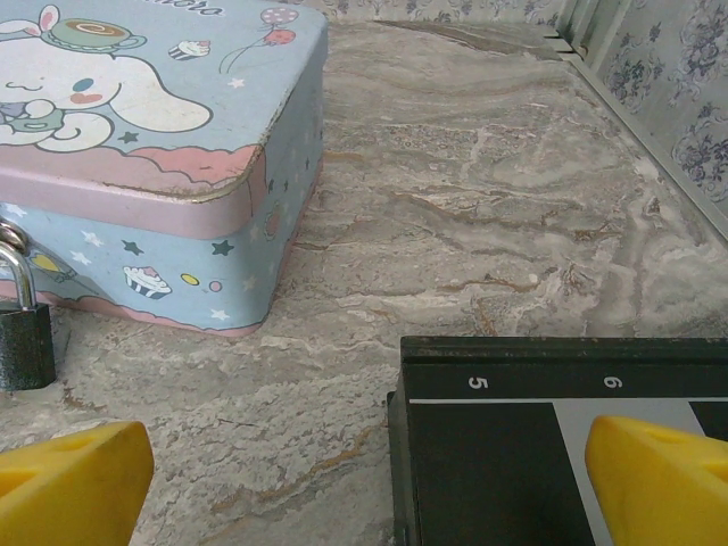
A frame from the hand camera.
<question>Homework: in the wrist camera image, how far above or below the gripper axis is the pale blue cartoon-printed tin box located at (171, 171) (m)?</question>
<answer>up: 0.045</answer>
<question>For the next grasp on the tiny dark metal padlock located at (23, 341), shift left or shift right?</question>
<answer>left</answer>
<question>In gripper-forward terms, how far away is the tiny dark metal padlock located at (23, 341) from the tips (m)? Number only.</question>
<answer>0.053</answer>
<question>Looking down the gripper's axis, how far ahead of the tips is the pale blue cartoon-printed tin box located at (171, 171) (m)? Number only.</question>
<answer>0.053</answer>
